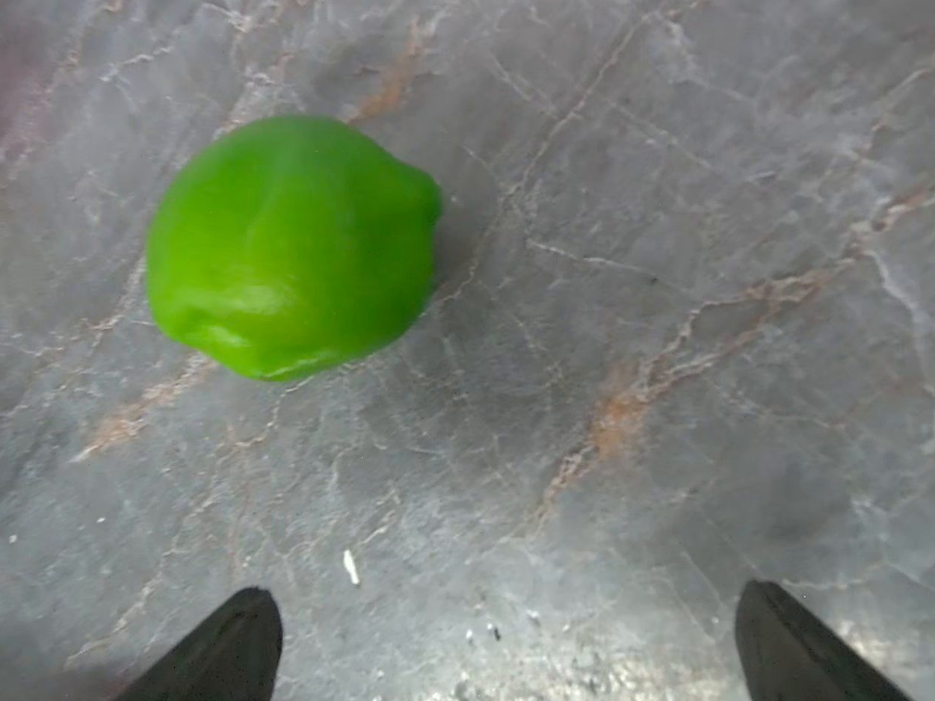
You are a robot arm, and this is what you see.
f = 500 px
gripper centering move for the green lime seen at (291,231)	0.041 m left and 0.060 m up.
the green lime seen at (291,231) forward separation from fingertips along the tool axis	0.029 m.
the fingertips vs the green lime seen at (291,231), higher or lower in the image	Lower.
